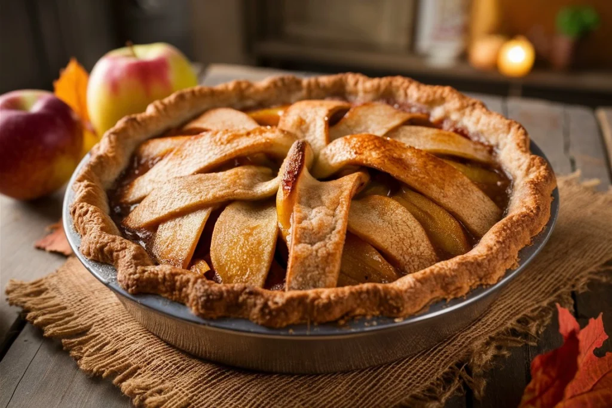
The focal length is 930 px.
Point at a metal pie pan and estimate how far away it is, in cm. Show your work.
Location: (302, 337)
Edge pixels: (125, 307), (470, 322)
Size in the image = √((470 − 125)² + (322 − 307)²) = 345 px
Actual size ≈ 16.1 cm
Depth = focal length × actual size ÷ size in the image = 930 × 16.1 ÷ 345 = 43.4 cm
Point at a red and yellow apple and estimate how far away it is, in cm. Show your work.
Location: (134, 80)
Edge pixels: (86, 105), (183, 56)
Size in the image = √((183 − 86)² + (105 − 56)²) = 109 px
Actual size ≈ 7.5 cm
Depth = focal length × actual size ÷ size in the image = 930 × 7.5 ÷ 109 = 64.0 cm
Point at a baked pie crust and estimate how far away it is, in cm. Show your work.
Location: (312, 198)
Edge pixels: (74, 202), (551, 190)
Size in the image = √((551 − 74)² + (202 − 190)²) = 477 px
Actual size ≈ 24.3 cm
Depth = focal length × actual size ÷ size in the image = 930 × 24.3 ÷ 477 = 47.4 cm
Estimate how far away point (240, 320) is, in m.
0.413
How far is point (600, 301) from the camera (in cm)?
50.6
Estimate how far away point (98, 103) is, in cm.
63.7
